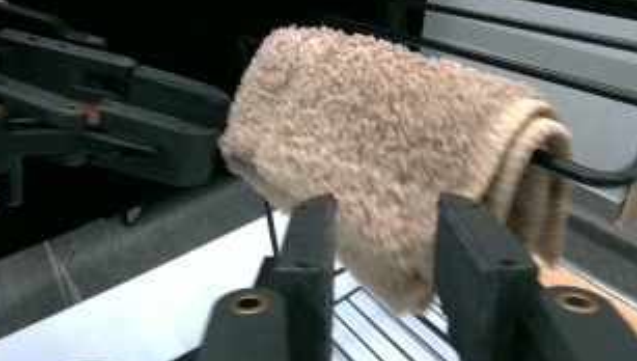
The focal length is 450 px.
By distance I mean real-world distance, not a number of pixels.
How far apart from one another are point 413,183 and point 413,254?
0.86 inches

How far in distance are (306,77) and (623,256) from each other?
55.56 inches

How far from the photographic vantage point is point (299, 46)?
175 millimetres

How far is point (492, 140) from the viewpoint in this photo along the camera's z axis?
0.413ft

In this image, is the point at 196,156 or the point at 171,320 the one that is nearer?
the point at 196,156

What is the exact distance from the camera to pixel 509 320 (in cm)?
7.0

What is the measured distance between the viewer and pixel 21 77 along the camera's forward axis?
0.651ft

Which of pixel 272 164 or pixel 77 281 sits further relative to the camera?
pixel 77 281

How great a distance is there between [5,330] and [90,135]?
137.6 centimetres

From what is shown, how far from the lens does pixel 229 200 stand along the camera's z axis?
165.8 centimetres

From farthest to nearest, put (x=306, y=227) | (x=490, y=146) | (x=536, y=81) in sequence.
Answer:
1. (x=536, y=81)
2. (x=490, y=146)
3. (x=306, y=227)

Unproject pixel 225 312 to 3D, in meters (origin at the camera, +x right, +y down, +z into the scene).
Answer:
(-0.013, 0.019, 0.066)

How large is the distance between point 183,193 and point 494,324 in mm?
1720

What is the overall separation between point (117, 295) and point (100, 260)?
1109mm

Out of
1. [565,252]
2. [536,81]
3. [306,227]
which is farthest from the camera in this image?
[536,81]

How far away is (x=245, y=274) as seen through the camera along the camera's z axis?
1.510 feet

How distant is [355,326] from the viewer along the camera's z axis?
39.4 cm

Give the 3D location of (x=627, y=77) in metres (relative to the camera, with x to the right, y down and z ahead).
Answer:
(0.832, -0.277, 1.166)

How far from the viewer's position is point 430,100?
0.453ft

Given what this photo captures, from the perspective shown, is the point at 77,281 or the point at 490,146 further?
the point at 77,281

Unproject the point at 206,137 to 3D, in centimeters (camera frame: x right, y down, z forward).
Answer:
(-4.2, -1.6, 17.4)

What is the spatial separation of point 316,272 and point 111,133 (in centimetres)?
12.6

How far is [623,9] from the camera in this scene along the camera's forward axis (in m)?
0.850
